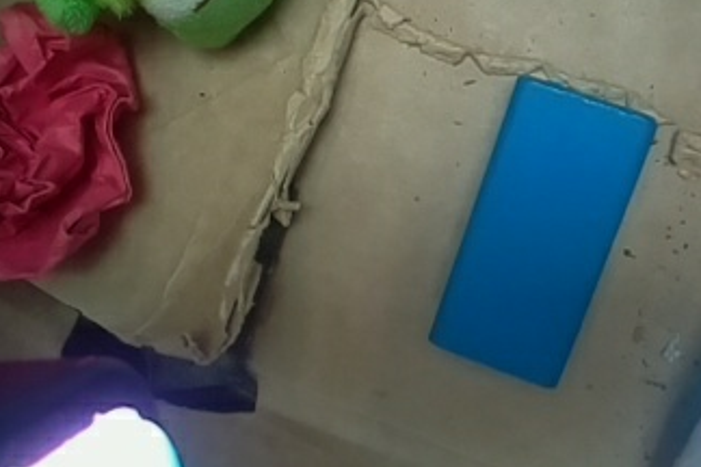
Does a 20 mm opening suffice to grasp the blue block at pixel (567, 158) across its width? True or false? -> False
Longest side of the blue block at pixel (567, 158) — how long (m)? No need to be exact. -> My estimate is 0.07 m.
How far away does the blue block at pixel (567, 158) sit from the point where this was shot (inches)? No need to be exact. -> Roughly 6 in from the viewpoint.
